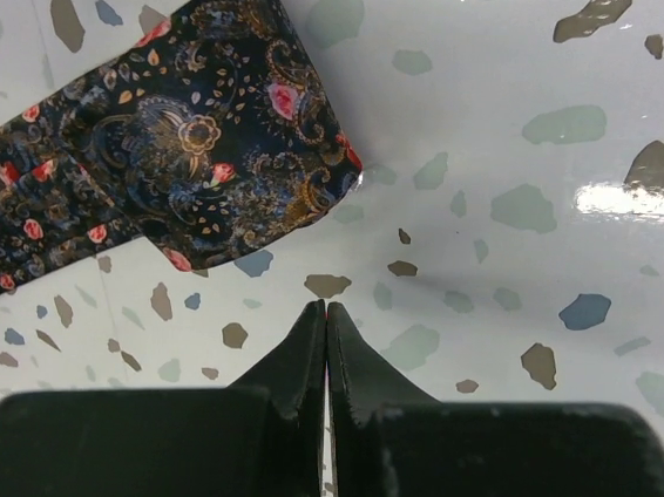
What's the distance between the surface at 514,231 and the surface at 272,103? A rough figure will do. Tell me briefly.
The real-world distance between the surface at 514,231 and the surface at 272,103 is approximately 85 mm.
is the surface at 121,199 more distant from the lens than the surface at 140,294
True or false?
False.
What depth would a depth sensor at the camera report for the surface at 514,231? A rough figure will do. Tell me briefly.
From the lens, the surface at 514,231 is about 146 mm away.
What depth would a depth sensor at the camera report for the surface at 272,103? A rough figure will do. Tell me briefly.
The surface at 272,103 sits 111 mm from the camera.
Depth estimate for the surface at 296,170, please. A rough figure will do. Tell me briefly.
From where the picture was taken, the surface at 296,170 is about 116 mm away.
